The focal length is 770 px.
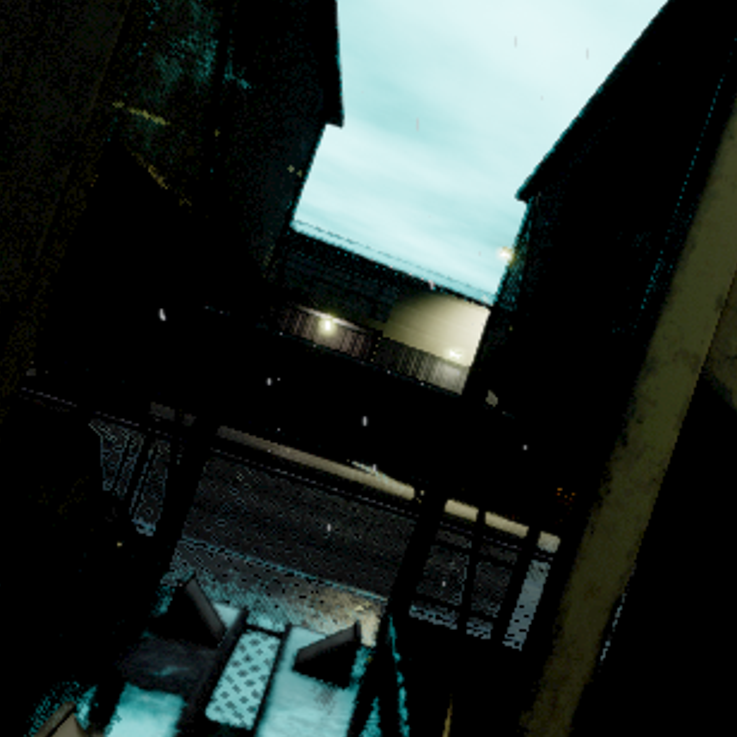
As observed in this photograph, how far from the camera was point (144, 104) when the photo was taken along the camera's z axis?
77.5 inches

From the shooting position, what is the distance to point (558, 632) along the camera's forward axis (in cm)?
163

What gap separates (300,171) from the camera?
4376 millimetres

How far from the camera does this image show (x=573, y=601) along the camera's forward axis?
164 centimetres

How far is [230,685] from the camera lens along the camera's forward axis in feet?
22.2

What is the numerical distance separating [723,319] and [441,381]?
97.7 ft

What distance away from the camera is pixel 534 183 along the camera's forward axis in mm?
4262

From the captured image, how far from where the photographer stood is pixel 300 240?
103ft

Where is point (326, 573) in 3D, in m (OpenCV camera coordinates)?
(-0.63, 3.45, 12.84)

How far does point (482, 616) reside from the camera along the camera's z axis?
4.66 m

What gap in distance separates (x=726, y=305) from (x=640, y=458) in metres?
0.41

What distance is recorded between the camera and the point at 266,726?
122 inches

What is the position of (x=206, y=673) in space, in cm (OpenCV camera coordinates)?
(-69, 137, 346)

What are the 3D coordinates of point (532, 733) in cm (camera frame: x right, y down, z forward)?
(37, 82, 163)
